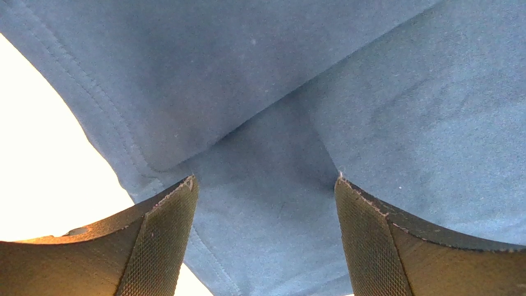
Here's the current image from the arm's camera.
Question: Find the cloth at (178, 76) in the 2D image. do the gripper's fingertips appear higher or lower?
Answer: The gripper's fingertips are lower in the 2D image.

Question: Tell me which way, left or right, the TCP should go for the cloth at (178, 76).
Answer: Left, no doubt.

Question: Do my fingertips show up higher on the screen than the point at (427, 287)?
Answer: Yes.

